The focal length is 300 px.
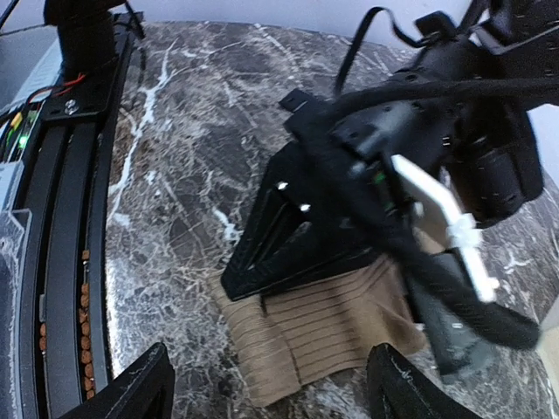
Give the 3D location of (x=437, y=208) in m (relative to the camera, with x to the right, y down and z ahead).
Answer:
(0.064, -0.001, 0.104)

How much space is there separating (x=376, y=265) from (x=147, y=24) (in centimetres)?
45.4

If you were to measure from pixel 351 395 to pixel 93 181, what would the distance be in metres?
0.233

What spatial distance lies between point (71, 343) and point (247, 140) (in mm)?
205

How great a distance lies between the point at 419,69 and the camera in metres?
0.135

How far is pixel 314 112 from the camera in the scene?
0.128m

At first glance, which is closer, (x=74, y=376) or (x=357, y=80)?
(x=74, y=376)

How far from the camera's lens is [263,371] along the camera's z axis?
5.69 inches

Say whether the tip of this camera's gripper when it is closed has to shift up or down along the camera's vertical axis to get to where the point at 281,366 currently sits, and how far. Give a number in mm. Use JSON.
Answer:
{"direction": "down", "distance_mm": 34}

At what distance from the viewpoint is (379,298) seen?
0.626ft

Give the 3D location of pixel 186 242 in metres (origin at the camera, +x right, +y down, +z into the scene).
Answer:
(-0.055, 0.021, 0.187)

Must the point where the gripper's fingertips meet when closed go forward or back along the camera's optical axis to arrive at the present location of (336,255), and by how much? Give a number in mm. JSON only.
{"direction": "forward", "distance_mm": 45}

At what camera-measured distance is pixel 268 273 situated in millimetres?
145

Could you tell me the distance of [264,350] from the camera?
0.151 meters

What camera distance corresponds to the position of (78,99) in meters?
0.230

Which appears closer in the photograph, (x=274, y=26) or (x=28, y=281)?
(x=28, y=281)

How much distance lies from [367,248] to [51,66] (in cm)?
38.9

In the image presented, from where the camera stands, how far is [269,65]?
34.6 centimetres

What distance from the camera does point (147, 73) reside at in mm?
288

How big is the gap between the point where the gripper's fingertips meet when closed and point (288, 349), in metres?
0.071

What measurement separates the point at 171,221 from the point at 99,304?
0.073 m

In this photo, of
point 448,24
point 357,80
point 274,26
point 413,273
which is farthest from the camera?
point 274,26

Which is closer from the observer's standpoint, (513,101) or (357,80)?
(513,101)

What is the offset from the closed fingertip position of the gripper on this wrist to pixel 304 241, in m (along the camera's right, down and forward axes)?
(0.014, -0.038, 0.039)

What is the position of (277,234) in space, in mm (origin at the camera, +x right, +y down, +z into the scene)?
(3, 13, 160)

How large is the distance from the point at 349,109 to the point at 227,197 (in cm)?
12.1

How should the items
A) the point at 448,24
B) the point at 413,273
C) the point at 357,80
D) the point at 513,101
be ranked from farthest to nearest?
the point at 357,80 > the point at 448,24 > the point at 513,101 > the point at 413,273
